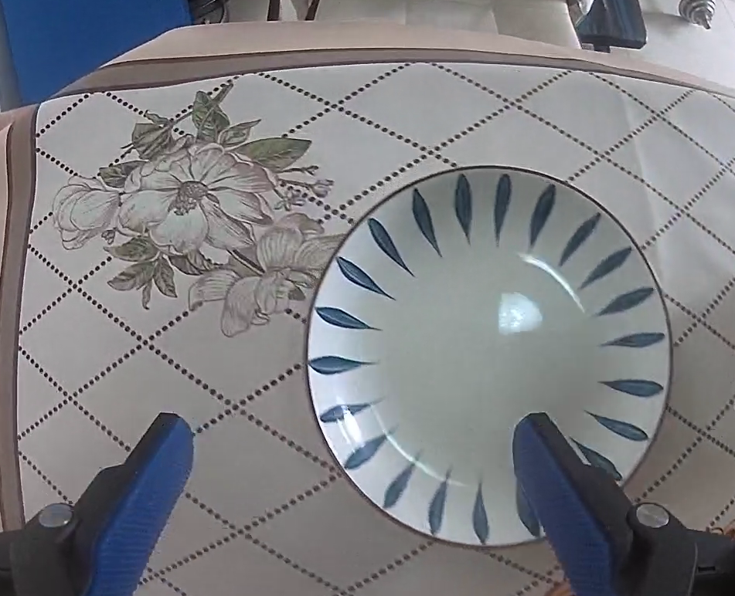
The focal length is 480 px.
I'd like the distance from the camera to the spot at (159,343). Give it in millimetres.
Approximately 231 millimetres.
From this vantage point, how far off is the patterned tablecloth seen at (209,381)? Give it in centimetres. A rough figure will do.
Approximately 23 centimetres.
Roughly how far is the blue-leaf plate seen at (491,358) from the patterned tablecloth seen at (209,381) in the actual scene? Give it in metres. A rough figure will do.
Approximately 0.14 metres.
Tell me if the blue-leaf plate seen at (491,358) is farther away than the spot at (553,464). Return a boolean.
True
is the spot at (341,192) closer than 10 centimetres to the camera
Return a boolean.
False
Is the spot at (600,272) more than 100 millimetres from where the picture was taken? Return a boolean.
True
